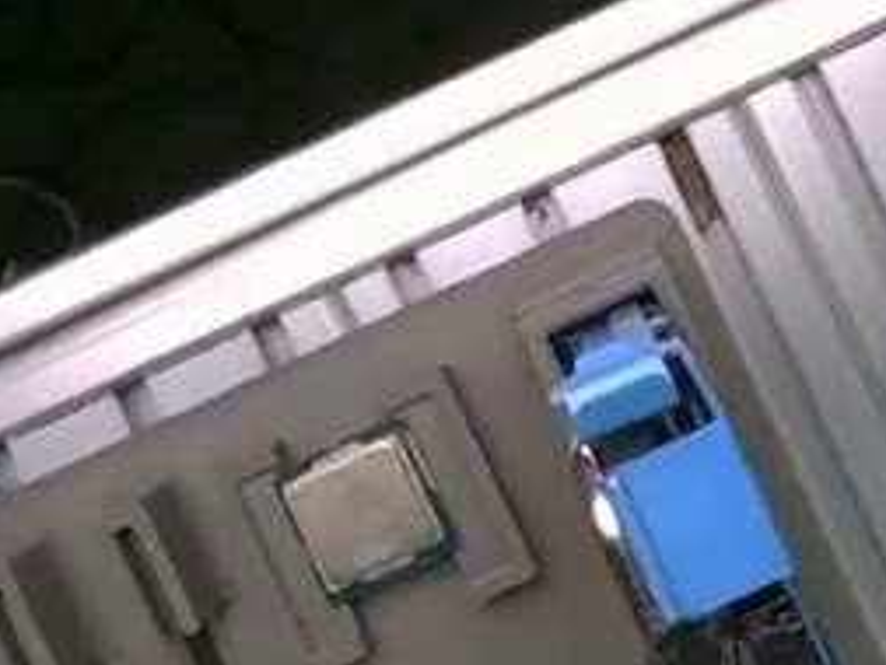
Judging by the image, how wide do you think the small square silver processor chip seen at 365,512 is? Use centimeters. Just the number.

3.4

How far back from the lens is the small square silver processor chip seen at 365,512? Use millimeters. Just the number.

348

